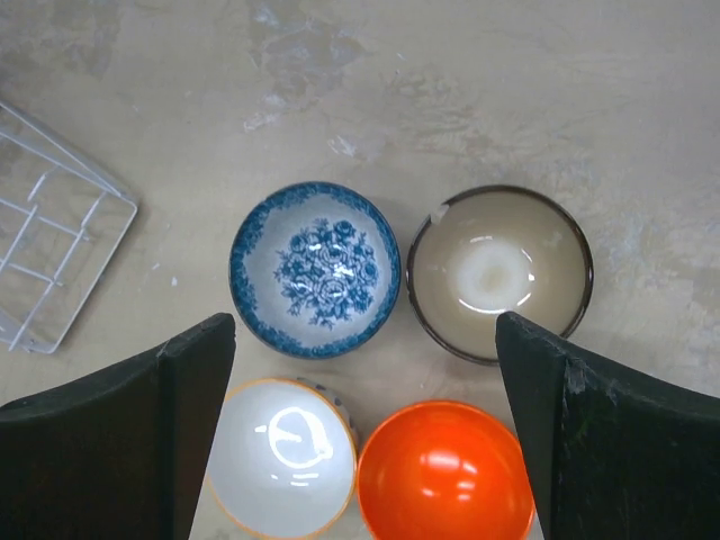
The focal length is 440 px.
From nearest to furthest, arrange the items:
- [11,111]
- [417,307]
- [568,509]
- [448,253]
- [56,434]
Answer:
[56,434]
[568,509]
[417,307]
[448,253]
[11,111]

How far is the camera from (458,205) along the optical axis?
28.0cm

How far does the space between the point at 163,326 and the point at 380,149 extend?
0.769 feet

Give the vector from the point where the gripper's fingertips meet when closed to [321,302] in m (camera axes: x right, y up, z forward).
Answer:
(-0.034, -0.004, 0.188)

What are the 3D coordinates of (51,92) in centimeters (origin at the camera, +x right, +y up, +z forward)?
(-29.1, 16.8, 40.0)

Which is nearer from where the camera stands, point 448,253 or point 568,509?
point 568,509

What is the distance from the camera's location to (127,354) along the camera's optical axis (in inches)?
14.94

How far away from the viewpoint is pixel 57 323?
0.392 metres

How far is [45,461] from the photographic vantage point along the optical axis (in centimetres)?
6.3

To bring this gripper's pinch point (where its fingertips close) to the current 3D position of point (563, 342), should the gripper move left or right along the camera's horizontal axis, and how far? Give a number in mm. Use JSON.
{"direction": "right", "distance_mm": 51}

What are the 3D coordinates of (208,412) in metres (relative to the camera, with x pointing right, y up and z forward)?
(-0.045, -0.039, 0.125)

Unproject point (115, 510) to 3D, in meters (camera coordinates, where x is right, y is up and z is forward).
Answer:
(-0.046, -0.043, 0.080)

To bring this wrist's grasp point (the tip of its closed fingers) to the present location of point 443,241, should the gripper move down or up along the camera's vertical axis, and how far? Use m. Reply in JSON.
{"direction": "up", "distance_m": 0.039}

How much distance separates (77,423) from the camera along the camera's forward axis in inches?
2.73

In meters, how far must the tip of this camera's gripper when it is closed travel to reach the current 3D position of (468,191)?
0.158

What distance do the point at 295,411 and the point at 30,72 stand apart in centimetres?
39.5

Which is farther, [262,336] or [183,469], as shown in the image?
[262,336]

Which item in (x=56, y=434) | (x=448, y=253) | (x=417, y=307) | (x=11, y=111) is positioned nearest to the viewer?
(x=56, y=434)

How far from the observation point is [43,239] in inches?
15.65

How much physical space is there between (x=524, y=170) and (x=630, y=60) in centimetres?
10.8

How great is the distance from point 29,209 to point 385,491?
15.64 inches

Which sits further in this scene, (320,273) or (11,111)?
(11,111)

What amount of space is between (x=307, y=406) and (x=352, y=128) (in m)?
0.217

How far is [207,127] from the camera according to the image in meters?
0.372

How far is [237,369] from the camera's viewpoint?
0.361 m

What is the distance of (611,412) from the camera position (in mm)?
80

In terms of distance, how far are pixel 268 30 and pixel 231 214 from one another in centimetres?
15.6
